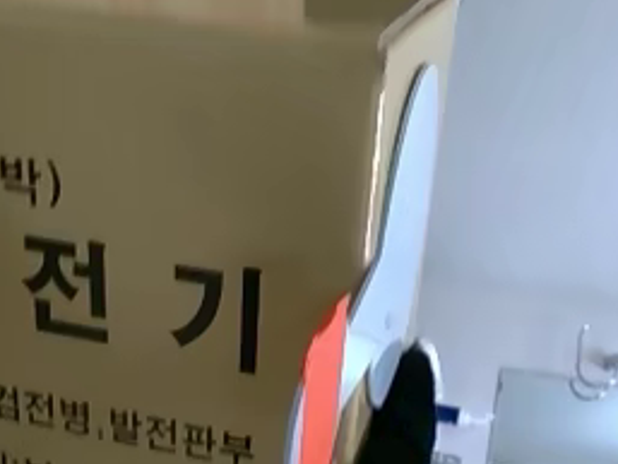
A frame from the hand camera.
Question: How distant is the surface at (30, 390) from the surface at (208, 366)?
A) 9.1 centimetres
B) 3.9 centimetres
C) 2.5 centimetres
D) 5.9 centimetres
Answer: B

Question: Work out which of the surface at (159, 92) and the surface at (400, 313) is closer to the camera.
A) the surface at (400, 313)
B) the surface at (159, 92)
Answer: B

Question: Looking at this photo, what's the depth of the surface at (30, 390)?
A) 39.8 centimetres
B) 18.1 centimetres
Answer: B

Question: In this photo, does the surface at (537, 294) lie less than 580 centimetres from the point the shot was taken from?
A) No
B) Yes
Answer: B

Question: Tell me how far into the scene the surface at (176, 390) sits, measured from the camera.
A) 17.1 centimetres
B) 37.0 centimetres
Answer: A

